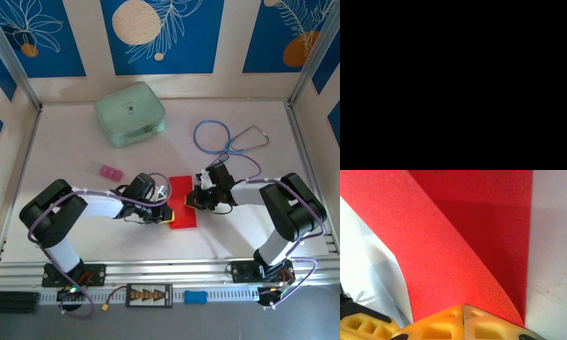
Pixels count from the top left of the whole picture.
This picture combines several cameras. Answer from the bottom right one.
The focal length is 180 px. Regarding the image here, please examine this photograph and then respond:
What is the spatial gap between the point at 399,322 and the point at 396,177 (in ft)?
0.50

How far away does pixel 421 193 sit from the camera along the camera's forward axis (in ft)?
0.26

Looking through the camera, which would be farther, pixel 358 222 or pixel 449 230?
pixel 358 222

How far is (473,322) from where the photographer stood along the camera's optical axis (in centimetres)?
7.2

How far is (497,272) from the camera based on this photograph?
6.7 centimetres

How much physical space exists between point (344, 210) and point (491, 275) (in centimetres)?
23.5

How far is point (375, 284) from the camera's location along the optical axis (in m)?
0.22

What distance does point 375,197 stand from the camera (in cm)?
10.9

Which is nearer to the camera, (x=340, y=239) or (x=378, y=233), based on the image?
(x=378, y=233)

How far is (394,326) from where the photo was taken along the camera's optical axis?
15.2 centimetres

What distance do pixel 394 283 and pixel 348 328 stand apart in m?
0.05

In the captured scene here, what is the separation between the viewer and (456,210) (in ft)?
0.23

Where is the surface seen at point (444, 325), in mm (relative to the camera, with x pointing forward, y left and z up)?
(72, 3, -28)

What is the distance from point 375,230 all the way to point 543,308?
4.91 inches

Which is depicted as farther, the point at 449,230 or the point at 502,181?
the point at 449,230

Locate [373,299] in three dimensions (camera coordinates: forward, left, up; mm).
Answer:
(259, 113, -63)

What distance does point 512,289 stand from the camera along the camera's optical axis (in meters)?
0.07
